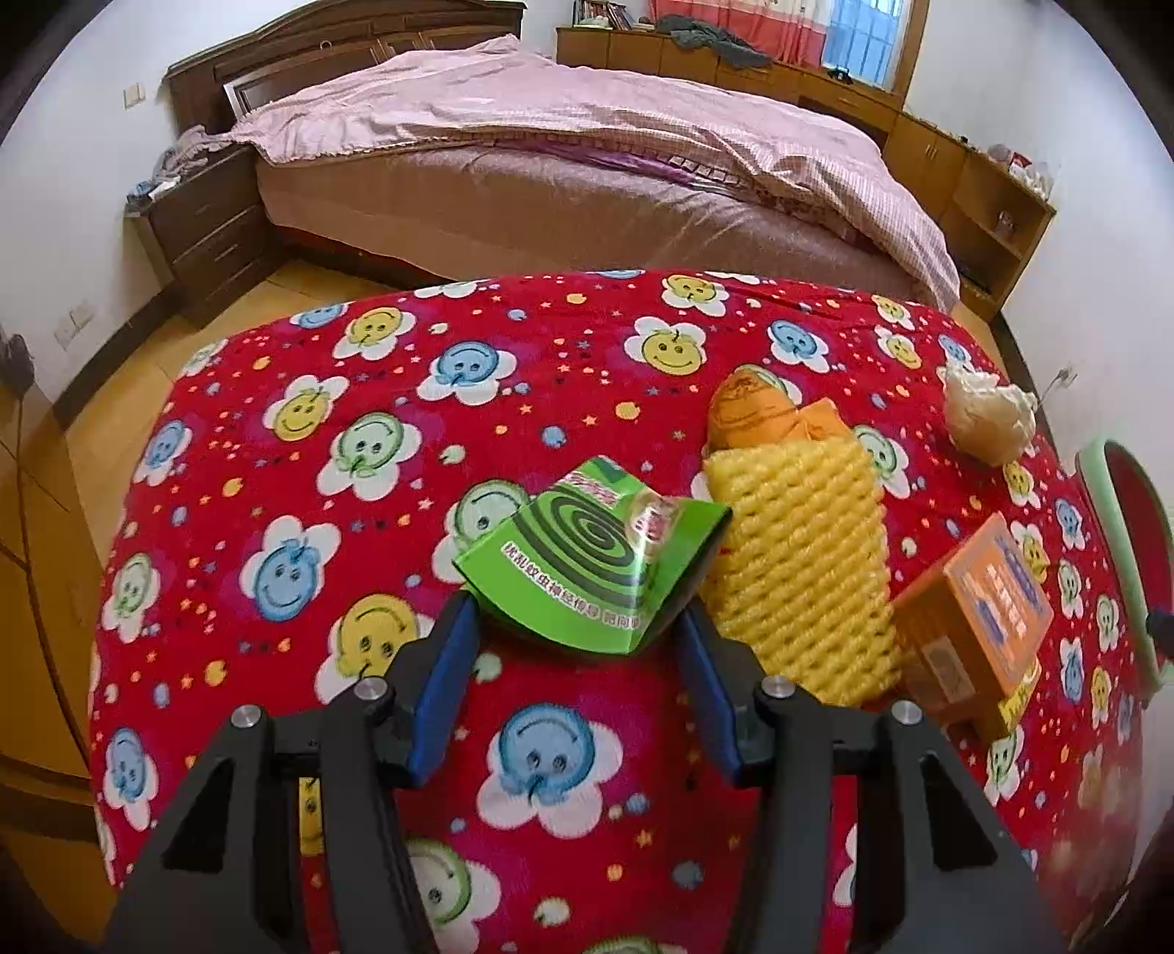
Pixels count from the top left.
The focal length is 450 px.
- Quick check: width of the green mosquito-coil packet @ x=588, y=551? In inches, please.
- I'd estimate 2 in.
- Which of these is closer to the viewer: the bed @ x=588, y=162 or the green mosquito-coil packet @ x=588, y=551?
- That would be the green mosquito-coil packet.
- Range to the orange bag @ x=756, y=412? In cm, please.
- The camera is 14 cm from the orange bag @ x=756, y=412.
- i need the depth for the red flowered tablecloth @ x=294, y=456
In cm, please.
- Roughly 15 cm.
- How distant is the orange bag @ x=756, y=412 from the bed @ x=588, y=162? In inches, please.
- approx 29 in
